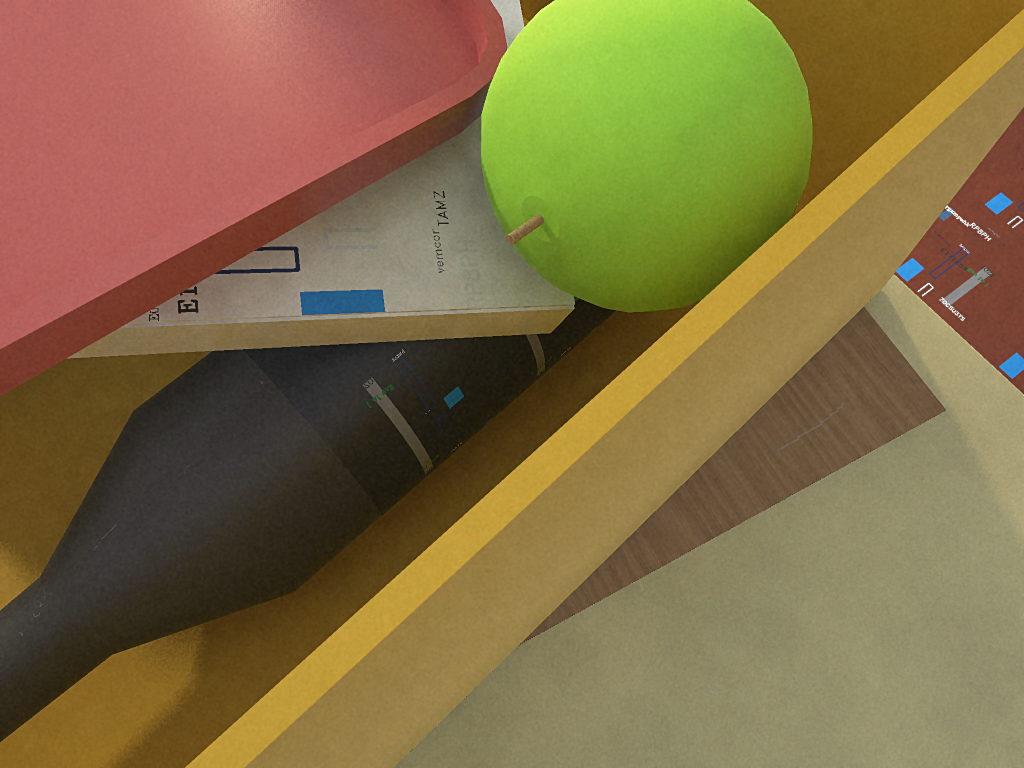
Input: Depth reading at point column 775, row 157, in centimeters? Answer in a sentence.
Output: Seen from the camera, point column 775, row 157 lies at a depth of 18.0 cm.
Input: If I'm looking through this camera, how far away is point column 883, row 484, in centimeters? Answer in a sentence.
Output: In this image, the depth of point column 883, row 484 is roughly 30.5 cm.
Input: At what distance from the camera does point column 555, row 70 appear, in centimeters? Answer in a sentence.
Output: The depth of point column 555, row 70 is 17.9 cm.
Input: Camera-to-point column 52, row 338 range, in centimeters? Answer in a sentence.
Output: The z-distance from the camera to point column 52, row 338 is 14.6 cm.
Input: depth of point column 39, row 181
I need it in centimeters. Answer in a sentence.
Output: The camera is separated from point column 39, row 181 by 17.0 cm.
Input: Okay, point column 106, row 357 versus point column 57, row 15: which one's closer to the camera? Answer in a sentence.
Output: In the comparison between point column 106, row 357 and point column 57, row 15, the closer to the camera is point column 57, row 15.
